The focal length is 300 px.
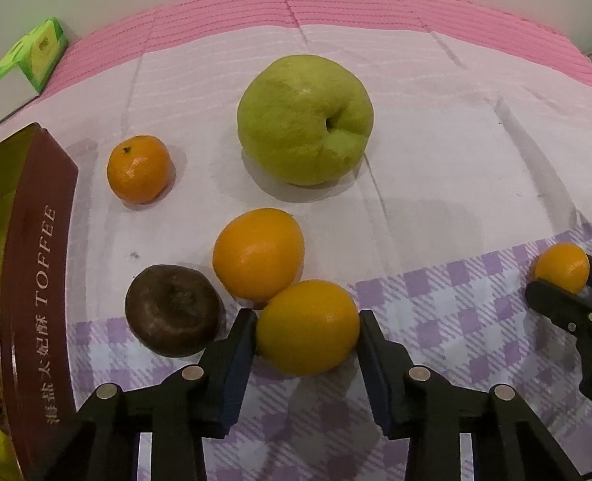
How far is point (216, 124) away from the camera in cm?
17.4

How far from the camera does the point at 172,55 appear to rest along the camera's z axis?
8.34 inches

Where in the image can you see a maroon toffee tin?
[39,275]

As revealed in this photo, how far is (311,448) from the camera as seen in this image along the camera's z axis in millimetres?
106

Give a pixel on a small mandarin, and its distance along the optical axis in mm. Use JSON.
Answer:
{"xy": [139, 169], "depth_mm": 134}

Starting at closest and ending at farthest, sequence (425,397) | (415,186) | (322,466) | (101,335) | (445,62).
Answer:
1. (425,397)
2. (322,466)
3. (101,335)
4. (415,186)
5. (445,62)

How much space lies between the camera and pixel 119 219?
149 mm

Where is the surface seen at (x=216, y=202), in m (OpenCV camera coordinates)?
(-0.042, -0.020, 0.152)

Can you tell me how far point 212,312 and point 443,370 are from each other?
11.0 centimetres

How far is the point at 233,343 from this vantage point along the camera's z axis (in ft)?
0.303

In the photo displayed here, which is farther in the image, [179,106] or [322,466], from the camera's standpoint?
[179,106]

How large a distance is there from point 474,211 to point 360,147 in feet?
0.269

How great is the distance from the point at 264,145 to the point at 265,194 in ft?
0.116

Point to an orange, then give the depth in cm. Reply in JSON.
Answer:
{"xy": [308, 338], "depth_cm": 9.9}

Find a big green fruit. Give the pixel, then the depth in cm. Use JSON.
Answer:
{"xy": [305, 120], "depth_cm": 11.3}

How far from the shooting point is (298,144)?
11.8 cm

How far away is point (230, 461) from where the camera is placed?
0.339 feet

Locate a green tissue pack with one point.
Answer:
(22, 69)

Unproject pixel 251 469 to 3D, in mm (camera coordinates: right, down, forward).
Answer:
(-21, 103, 102)

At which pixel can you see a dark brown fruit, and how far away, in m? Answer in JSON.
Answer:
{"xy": [173, 308], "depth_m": 0.107}

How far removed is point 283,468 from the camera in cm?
10.2

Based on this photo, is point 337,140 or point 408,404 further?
point 337,140

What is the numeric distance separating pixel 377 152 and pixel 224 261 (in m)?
0.112
